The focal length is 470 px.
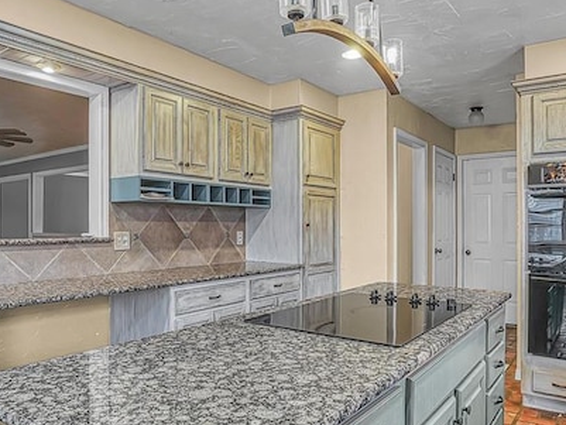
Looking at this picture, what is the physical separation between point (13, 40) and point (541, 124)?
3158mm

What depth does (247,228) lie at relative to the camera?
423 cm

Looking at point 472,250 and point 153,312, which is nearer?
point 153,312

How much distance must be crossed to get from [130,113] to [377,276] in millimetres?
2407

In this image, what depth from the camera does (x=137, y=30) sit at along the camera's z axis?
3.01m

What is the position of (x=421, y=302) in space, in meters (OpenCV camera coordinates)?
(0.59, 0.39, 1.99)

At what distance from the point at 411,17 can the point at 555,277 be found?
1859 mm

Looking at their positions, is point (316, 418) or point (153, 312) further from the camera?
point (153, 312)

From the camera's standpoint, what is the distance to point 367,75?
3835mm

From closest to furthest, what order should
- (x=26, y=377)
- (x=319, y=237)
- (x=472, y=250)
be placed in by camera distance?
(x=26, y=377), (x=319, y=237), (x=472, y=250)

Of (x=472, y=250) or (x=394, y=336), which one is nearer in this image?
(x=394, y=336)

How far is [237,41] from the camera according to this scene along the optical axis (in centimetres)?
319

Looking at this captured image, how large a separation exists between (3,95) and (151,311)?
1.63m

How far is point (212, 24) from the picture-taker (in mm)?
2925

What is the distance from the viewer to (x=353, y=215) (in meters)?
4.29

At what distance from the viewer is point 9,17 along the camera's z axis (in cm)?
238

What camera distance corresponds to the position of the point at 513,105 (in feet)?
15.4

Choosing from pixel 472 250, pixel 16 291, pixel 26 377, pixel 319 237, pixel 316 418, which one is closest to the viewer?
pixel 316 418

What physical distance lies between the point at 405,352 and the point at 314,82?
3150 millimetres

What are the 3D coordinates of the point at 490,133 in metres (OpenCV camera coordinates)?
(2.48, -0.94, 5.59)

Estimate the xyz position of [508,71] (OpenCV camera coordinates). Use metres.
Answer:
(1.79, -1.11, 3.72)

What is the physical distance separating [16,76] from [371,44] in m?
2.09

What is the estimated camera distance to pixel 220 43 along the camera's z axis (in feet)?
10.6
